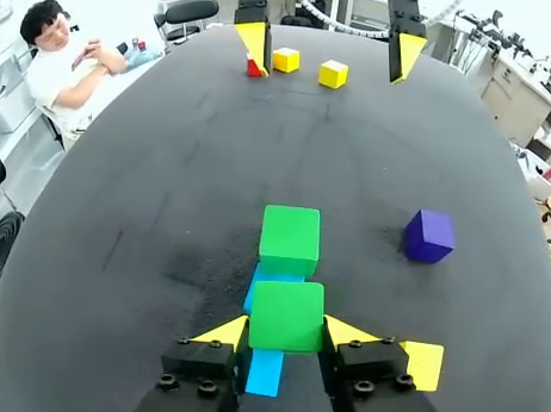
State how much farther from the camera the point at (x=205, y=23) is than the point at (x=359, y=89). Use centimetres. 192.3 centimeters.
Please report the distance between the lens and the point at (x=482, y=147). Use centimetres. 27.8 centimeters.
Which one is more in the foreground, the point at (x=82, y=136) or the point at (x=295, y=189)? The point at (x=295, y=189).
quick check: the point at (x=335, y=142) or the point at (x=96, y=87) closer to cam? The point at (x=335, y=142).
